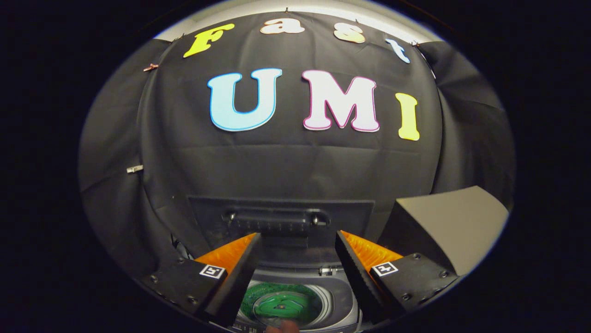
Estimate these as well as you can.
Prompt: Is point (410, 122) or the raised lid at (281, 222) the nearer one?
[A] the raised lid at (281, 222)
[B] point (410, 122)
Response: A

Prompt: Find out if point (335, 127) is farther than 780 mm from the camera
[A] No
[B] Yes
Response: A

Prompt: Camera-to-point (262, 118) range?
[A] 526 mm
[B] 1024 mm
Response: A

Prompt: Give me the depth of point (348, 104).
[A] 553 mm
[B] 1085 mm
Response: A

